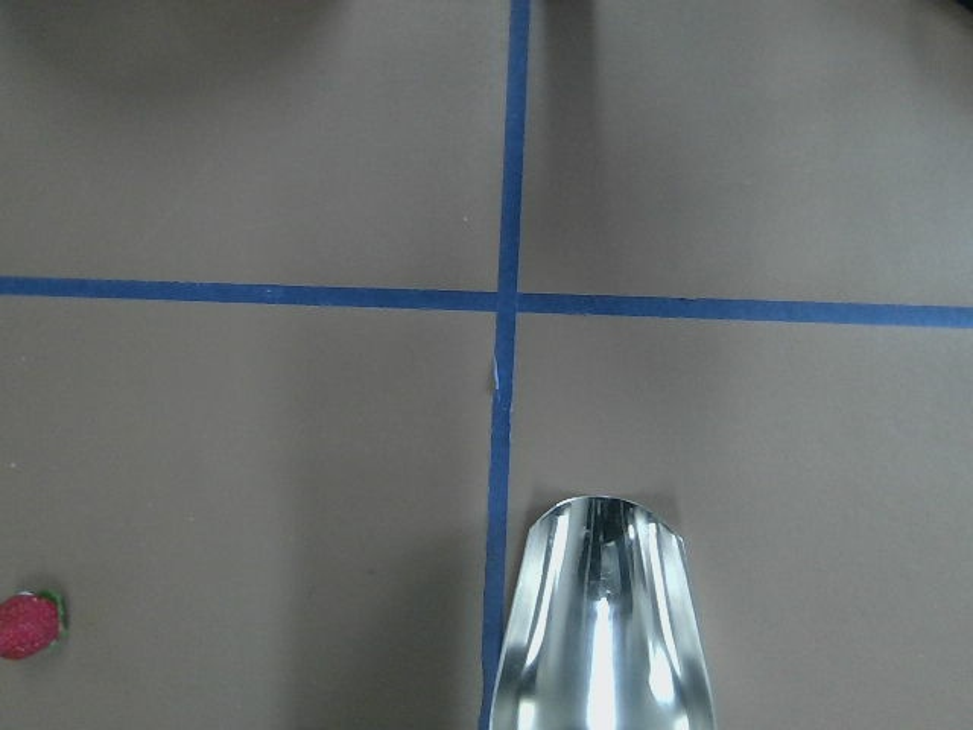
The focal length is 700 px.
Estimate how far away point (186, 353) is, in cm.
36.6
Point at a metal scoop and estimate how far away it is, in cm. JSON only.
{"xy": [608, 624], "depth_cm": 32.4}
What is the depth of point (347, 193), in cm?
36.1
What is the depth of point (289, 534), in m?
0.358
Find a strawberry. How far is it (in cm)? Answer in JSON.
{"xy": [28, 624], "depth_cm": 34.4}
